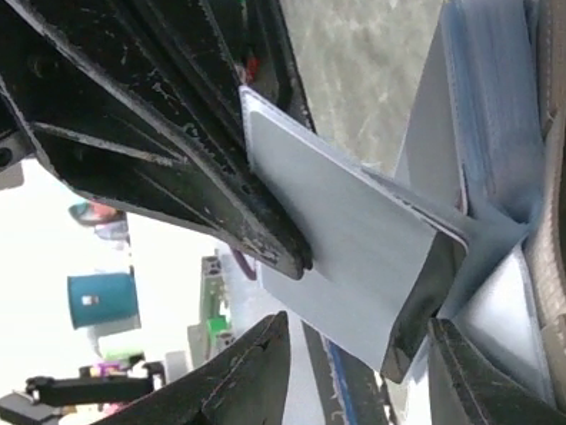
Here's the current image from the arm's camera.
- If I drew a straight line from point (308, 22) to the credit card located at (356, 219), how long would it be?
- 285 mm
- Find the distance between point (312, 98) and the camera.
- 402 mm
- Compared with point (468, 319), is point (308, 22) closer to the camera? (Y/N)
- N
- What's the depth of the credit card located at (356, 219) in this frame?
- 138 mm
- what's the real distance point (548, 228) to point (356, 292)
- 55 mm
